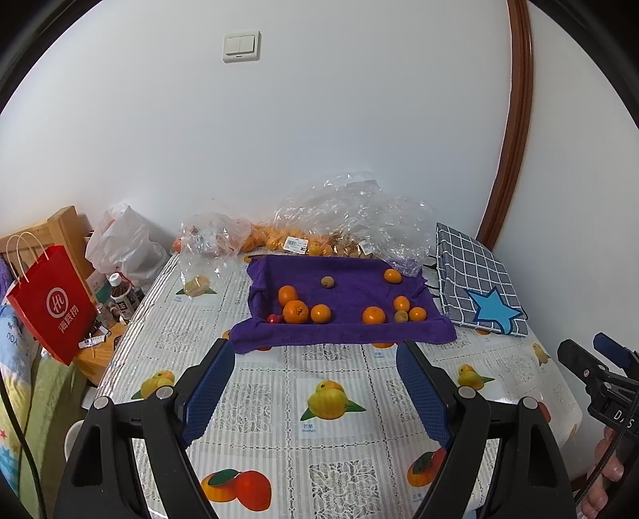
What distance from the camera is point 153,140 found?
0.49 metres

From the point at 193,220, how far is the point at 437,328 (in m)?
0.58

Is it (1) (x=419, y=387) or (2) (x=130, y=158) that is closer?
(1) (x=419, y=387)

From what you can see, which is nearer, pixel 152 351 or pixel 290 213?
pixel 152 351

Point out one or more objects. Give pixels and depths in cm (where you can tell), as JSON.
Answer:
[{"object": "counter", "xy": [259, 403], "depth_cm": 29.0}, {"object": "double light switch", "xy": [240, 46]}, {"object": "plain white wall", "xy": [320, 132], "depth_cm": 53.6}]

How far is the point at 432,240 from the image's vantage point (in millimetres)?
689

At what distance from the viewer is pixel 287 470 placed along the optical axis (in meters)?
0.22

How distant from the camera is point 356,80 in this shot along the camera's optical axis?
0.45m

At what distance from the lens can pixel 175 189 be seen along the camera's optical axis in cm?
58.7

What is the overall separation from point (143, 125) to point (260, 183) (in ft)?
1.31

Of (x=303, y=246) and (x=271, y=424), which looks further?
(x=303, y=246)

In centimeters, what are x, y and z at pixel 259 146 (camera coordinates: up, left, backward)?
(33.0, 14.1, -54.7)

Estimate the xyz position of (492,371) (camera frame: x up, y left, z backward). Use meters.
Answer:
(-0.173, -0.323, -0.339)

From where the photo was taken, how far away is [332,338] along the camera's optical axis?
0.38m

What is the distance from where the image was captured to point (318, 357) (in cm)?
36.7

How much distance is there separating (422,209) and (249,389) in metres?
0.46

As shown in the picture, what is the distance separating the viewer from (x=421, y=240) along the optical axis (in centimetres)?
52.7

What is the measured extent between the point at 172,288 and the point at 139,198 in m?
0.38
